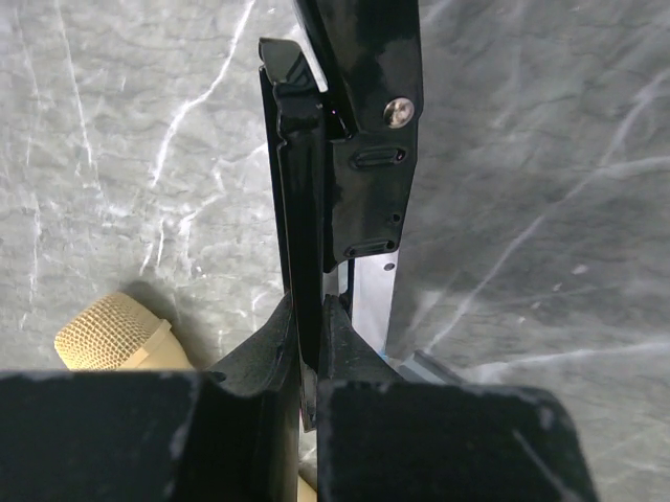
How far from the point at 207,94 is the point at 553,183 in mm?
129

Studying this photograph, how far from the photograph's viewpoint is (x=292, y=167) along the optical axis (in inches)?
2.98

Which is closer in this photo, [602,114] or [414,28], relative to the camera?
[414,28]

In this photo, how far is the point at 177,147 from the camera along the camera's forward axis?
0.565 ft

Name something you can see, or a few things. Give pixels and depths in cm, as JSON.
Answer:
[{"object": "black stapler", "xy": [352, 158], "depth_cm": 8.4}]

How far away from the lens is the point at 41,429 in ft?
0.102

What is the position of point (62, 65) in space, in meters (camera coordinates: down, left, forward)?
(-0.079, 0.114, 0.170)

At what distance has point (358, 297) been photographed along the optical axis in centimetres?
13.0

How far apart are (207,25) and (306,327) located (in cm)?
11.4

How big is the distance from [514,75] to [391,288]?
7.5 cm

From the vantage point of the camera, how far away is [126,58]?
16.0 centimetres

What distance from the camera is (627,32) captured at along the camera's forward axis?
111 millimetres

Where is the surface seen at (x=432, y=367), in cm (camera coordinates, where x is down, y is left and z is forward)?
(5.2, -4.5, 18.5)

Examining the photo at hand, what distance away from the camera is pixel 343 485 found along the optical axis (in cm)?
2.9

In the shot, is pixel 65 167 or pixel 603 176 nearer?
pixel 603 176

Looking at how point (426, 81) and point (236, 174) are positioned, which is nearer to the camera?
point (426, 81)

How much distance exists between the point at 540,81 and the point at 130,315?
0.197 metres

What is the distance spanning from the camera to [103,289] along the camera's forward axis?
232 millimetres
